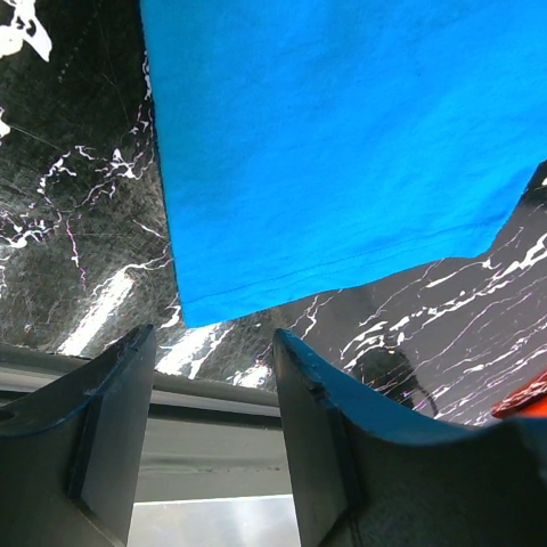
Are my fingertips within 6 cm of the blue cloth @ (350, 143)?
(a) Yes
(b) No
b
